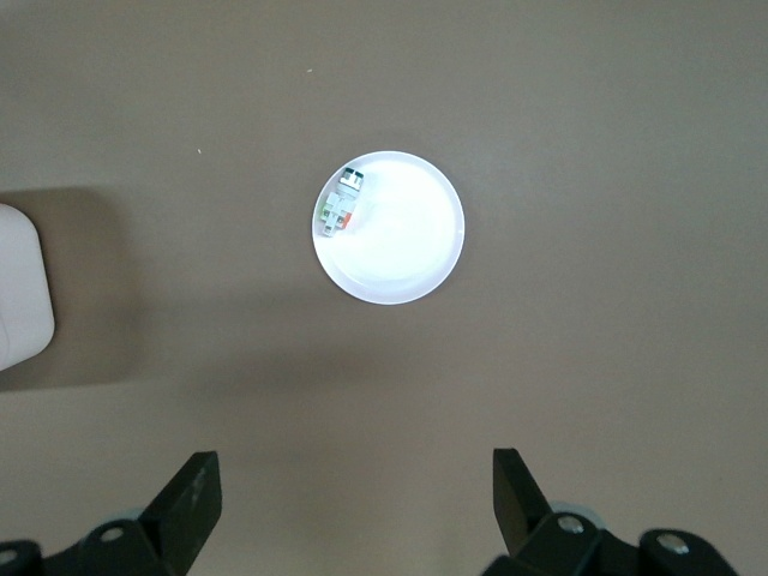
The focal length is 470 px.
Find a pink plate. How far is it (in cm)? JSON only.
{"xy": [407, 239], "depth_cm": 57.9}
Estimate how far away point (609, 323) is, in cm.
58.8
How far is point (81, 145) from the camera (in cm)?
57.3
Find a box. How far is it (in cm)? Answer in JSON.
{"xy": [17, 289], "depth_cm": 53.2}
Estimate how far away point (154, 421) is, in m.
0.62
